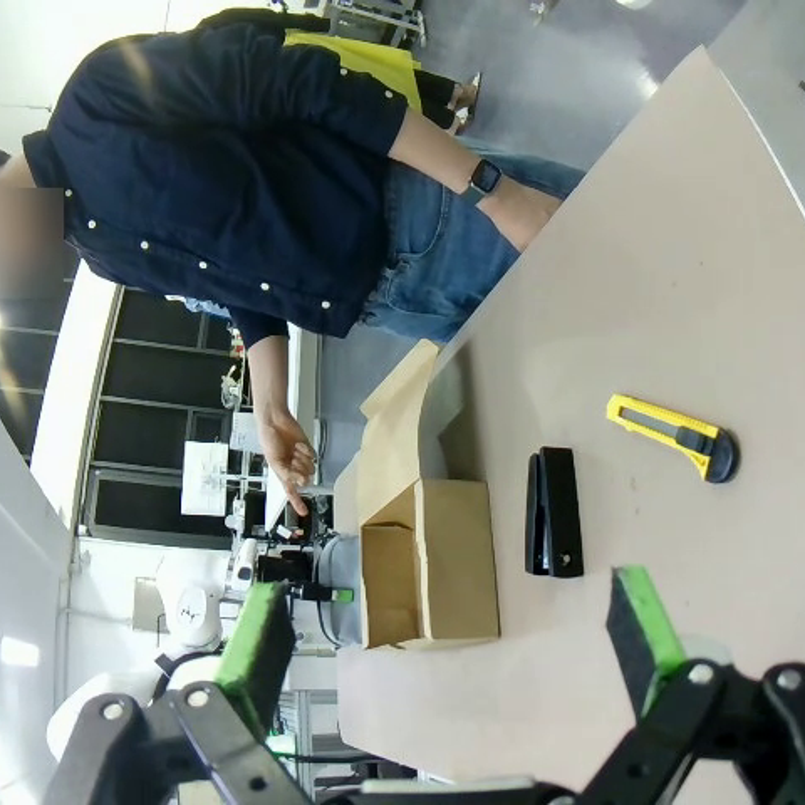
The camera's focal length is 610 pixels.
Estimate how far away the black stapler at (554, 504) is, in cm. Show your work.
True size ≈ 11.7 cm
Endpoints: (554, 448), (554, 576)
Size in the image = 576 − 448 = 128 px
Distance from the camera = focal length × true size ÷ size in the image = 610 × 11.7 ÷ 128 = 55.8 cm
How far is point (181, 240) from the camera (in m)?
0.746
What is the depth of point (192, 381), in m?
6.580
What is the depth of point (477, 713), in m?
0.658
